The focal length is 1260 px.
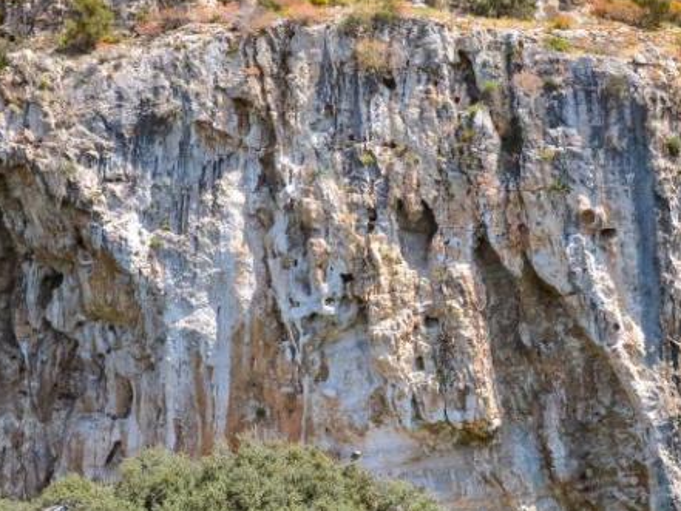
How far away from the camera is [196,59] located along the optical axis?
4943 cm

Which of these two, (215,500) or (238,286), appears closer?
(215,500)

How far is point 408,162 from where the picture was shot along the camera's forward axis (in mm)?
47219

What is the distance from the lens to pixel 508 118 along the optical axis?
48.3 meters

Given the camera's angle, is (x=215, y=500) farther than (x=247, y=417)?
No

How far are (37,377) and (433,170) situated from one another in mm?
17393

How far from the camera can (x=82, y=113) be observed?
49.3m

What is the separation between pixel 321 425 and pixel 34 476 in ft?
39.1

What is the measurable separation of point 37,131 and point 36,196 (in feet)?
8.18

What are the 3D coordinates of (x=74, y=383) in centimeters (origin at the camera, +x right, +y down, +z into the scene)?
(-1032, 499, 4932)

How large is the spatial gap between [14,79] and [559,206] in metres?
21.5

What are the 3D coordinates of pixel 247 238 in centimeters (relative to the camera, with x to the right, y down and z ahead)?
(-345, -63, 4719)

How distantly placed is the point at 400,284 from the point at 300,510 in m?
10.9

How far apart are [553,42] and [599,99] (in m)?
3.30

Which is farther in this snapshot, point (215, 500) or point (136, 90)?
point (136, 90)

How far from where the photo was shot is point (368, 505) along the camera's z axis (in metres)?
39.3

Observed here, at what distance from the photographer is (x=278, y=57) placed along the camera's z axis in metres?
49.7

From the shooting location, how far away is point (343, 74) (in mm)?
49050

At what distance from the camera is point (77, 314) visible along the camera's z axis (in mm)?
48369

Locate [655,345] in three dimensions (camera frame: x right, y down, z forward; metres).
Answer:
(11.38, 3.23, 45.07)

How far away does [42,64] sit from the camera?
5045 centimetres
